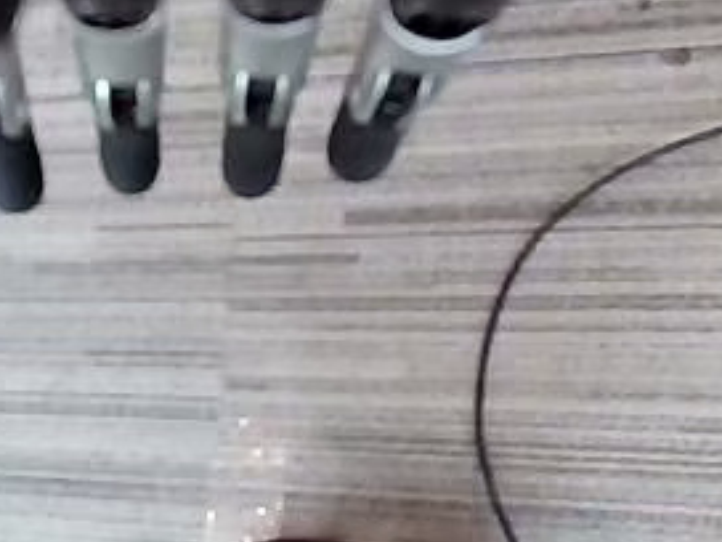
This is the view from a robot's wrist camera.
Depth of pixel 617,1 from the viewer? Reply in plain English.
Depth: 71.8 cm.
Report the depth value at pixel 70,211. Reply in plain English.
Maybe 68.5 cm.
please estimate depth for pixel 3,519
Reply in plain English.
Maybe 62.3 cm.
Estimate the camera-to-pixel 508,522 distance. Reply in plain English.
I'd say 62.8 cm.
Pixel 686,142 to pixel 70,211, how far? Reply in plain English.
They're about 48.7 cm apart.
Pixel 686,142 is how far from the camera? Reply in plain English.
Roughly 69.2 cm from the viewpoint.
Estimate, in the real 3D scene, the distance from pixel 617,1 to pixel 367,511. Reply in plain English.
It comes to 43.9 cm.
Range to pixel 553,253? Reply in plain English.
The camera is 67.2 cm from pixel 553,253.
